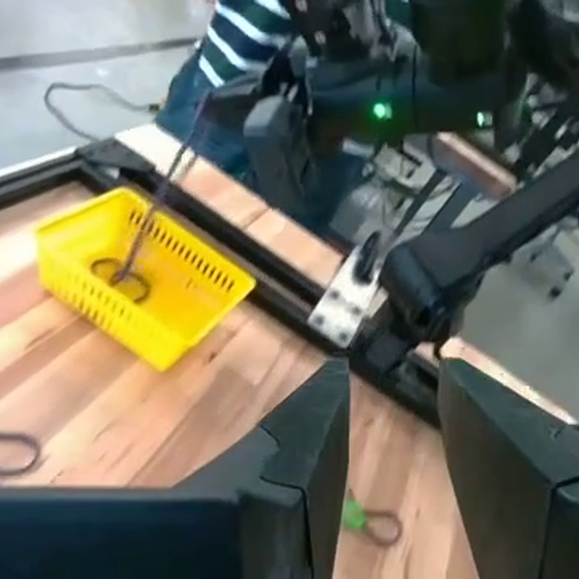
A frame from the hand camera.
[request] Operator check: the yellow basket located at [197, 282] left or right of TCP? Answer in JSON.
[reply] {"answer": "left"}
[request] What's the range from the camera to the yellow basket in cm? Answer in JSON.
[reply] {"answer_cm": 49.8}
